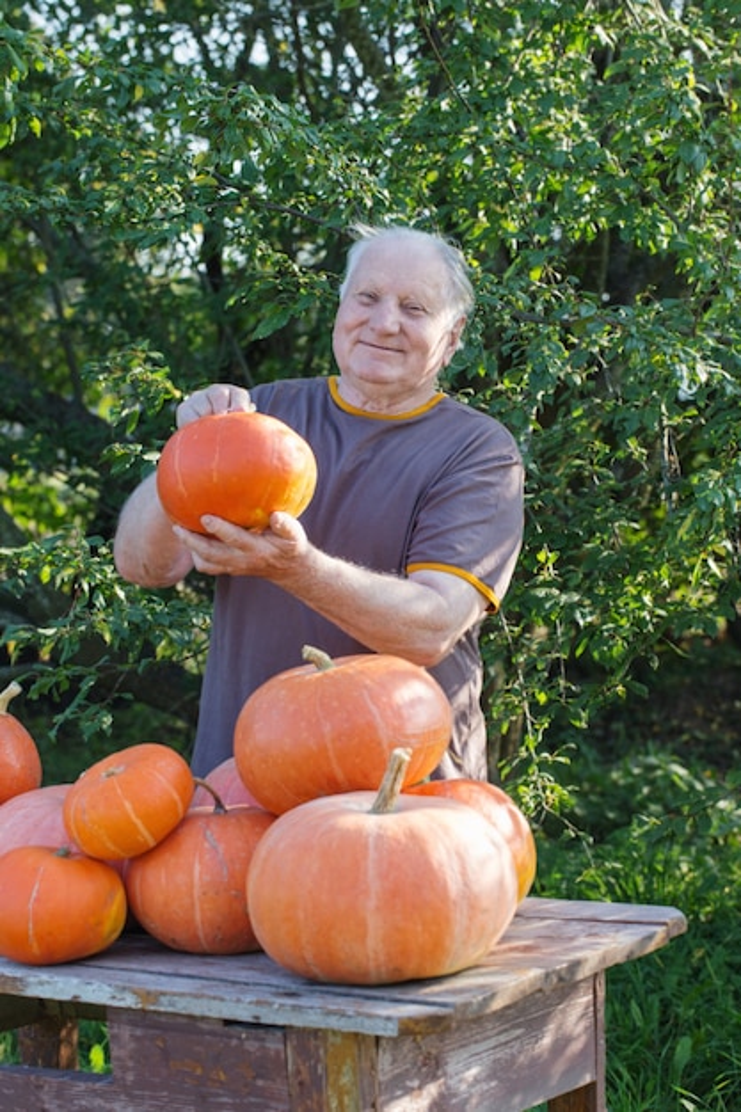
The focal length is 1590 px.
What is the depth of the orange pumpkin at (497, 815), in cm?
218.4
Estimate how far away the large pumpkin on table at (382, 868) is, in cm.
192.1
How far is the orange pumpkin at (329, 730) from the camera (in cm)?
216.0
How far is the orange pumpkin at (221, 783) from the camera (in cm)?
237.1
